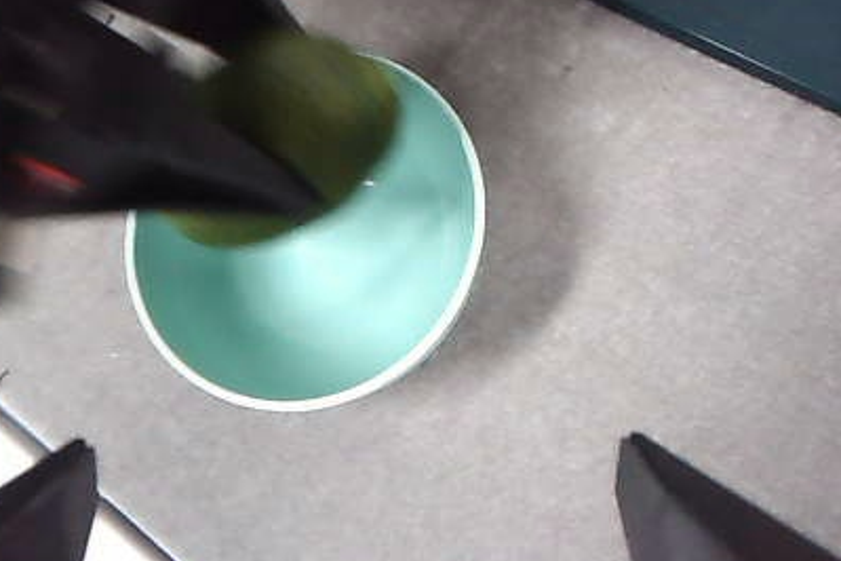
[request] What move in the plane perpendicular to the gripper's axis makes the tool tip face the avocado seen at 300,117 head-on?
[reply] Jog 0.6 inches to the left and 0.7 inches up.
[request] How far in the gripper's pointing direction does the bowl seen at 340,308 lie beyond the fingertips?
[reply] Approx. 8.1 inches.
[request] How far forward must the end effector still travel before its fingertips draw even with the avocado seen at 300,117?
[reply] 4.8 inches from the fingertips.
[request] For this frame, decide whether the end effector is aligned with the bowl seen at 340,308 to within 1 inch. Answer yes or no.
[reply] No
